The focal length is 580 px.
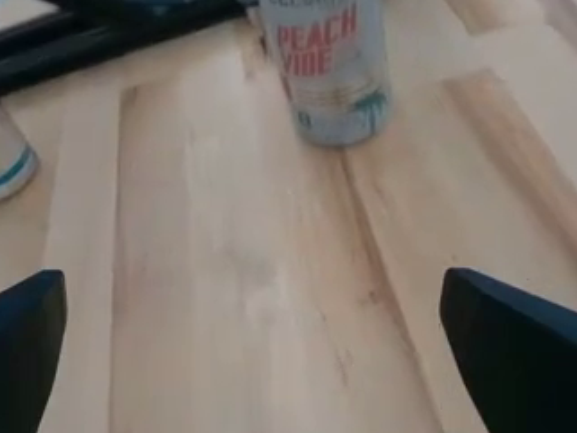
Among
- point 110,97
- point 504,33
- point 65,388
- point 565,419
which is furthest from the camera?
point 110,97

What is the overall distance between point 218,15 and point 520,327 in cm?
38.8

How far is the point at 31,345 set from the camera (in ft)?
0.281

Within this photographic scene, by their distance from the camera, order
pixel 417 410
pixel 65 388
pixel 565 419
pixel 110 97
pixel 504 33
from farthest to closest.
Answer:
1. pixel 110 97
2. pixel 504 33
3. pixel 65 388
4. pixel 417 410
5. pixel 565 419

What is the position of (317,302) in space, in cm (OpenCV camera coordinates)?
(1.2, 3.9, 27.6)

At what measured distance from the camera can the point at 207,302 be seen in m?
0.287

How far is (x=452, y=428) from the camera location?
233 millimetres

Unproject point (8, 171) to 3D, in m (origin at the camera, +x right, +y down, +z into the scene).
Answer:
(-0.180, -0.029, 0.354)

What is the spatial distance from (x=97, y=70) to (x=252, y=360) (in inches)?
11.05

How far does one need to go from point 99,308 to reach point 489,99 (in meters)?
0.237

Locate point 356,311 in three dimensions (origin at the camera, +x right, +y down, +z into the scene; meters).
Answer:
(0.029, 0.042, 0.270)

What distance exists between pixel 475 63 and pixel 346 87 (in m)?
0.098

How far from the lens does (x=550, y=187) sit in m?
0.290

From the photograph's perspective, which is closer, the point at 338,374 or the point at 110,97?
the point at 338,374

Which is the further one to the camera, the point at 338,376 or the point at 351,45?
the point at 351,45

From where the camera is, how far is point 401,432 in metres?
0.235

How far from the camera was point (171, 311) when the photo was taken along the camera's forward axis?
28.8 centimetres

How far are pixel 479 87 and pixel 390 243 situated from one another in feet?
0.372

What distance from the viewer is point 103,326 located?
0.291m

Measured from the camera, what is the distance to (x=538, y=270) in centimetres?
26.6

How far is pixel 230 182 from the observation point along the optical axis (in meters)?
0.334

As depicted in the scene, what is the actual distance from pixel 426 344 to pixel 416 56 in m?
0.188
